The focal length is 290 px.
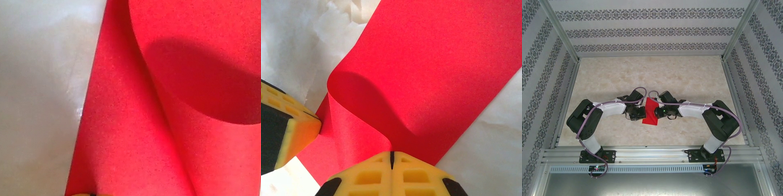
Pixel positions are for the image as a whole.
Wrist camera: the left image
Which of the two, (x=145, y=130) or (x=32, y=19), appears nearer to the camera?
(x=32, y=19)

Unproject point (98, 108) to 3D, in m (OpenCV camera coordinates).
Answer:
(-0.009, 0.003, 0.079)

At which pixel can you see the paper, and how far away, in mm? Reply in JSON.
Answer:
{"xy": [210, 37], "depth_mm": 91}

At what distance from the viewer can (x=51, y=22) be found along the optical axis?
0.064m

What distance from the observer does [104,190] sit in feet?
0.298

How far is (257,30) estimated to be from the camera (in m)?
0.103

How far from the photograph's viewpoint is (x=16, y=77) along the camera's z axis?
0.063 meters

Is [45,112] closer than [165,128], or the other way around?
[45,112]

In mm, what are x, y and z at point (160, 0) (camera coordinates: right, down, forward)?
(8, -26, 78)

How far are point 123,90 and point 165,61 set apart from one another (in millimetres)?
15

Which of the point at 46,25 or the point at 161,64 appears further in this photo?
the point at 161,64

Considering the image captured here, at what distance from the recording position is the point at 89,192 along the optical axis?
88 mm

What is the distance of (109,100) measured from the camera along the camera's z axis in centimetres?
7.9

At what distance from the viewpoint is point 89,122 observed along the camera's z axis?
7.9 cm

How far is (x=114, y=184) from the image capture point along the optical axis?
0.301 ft

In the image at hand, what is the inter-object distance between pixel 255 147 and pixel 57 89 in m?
0.062

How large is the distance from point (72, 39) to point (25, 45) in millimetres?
12

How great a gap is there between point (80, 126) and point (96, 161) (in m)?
0.013
